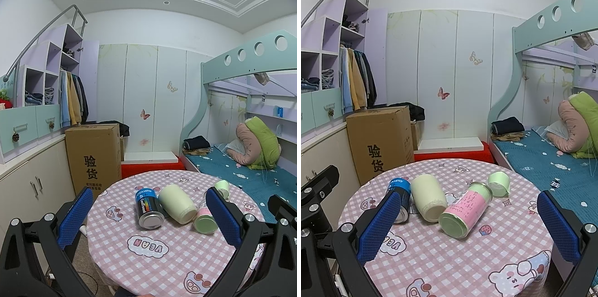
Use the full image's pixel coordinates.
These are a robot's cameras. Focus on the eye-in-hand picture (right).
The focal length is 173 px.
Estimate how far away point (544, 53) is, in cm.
167.8
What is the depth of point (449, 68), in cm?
169.4
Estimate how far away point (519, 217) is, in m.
0.378
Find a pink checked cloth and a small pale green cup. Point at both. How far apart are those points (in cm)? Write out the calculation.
Pink checked cloth: at (463, 276), depth ≈ 23.3 cm
Small pale green cup: at (499, 183), depth ≈ 44.3 cm
Gap in the image plane ≈ 15.4 cm
Depth gap = 44.3 - 23.3 = 21.0 cm
Total distance = √(gap in the image plane² + depth gap²) = √(15.4² + 21.0²) = 26.0 cm
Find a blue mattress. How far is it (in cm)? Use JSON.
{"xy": [595, 187], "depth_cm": 88.8}
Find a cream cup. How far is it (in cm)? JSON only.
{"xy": [428, 197], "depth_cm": 35.8}
